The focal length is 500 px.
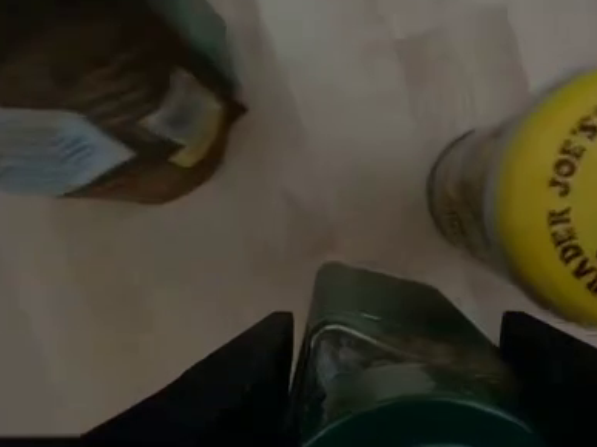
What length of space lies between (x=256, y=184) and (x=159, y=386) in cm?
9.1

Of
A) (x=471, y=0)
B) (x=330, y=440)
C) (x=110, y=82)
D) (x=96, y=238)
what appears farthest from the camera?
(x=96, y=238)

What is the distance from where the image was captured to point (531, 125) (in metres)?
0.081

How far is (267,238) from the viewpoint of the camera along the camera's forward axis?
7.72 inches

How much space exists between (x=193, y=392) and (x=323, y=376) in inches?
0.86

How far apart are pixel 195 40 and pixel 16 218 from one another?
0.122m

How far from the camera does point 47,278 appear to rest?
0.210 m

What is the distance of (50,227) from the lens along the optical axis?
20.8cm

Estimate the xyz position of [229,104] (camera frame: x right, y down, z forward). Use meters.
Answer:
(-0.024, -0.041, 0.180)

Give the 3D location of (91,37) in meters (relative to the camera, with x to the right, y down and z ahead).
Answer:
(-0.037, -0.034, 0.097)

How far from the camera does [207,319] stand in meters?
0.201

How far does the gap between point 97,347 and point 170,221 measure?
0.197ft

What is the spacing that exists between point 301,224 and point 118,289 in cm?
7.8

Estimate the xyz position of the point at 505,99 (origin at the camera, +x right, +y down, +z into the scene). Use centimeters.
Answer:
(7.7, -4.6, 18.0)

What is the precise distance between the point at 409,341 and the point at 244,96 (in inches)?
5.19

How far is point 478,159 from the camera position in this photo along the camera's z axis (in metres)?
0.112

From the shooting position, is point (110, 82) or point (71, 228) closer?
point (110, 82)

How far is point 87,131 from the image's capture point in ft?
0.417

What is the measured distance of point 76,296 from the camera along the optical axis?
208 mm

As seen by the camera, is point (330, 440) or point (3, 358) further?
point (3, 358)

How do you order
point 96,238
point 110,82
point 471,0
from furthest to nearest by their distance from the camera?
point 96,238 → point 471,0 → point 110,82

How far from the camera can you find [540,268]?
8.1cm

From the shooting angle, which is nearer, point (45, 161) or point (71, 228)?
point (45, 161)
